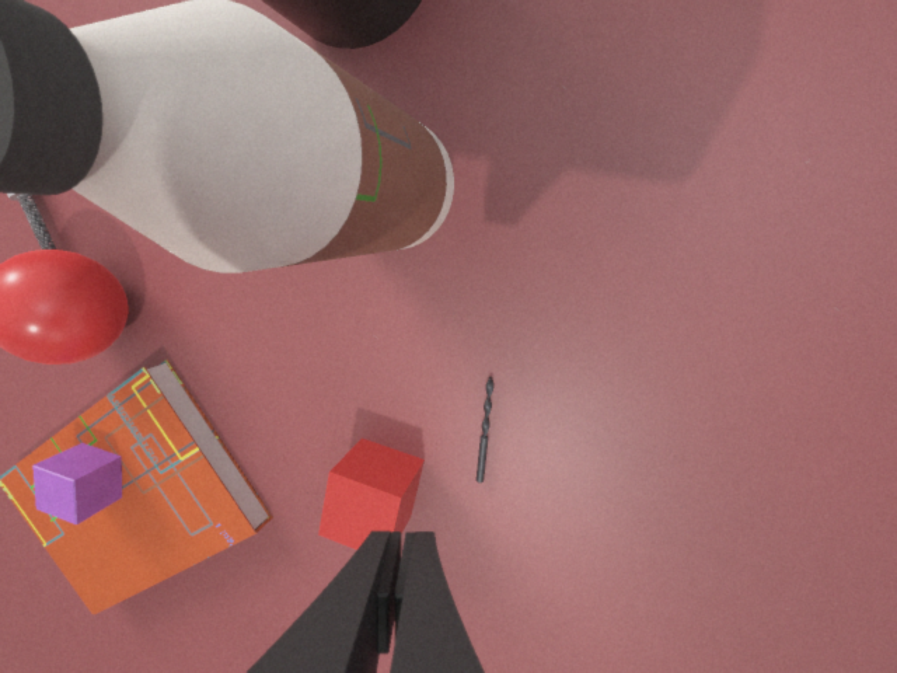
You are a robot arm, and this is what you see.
To line the gripper up with the ball at (59, 307), it should move 19.7 cm to the left and 4.7 cm up.
In the gripper's forward direction, the gap from the tips to the book at (160, 491) measures 18.8 cm.
For the TCP to aim directly at the bolt at (34, 219), the required in-plane correction is 25.1 cm to the left and 9.9 cm up.
In the gripper's forward direction, the gap from the tips to the drill bit at (485, 432) measures 14.5 cm.
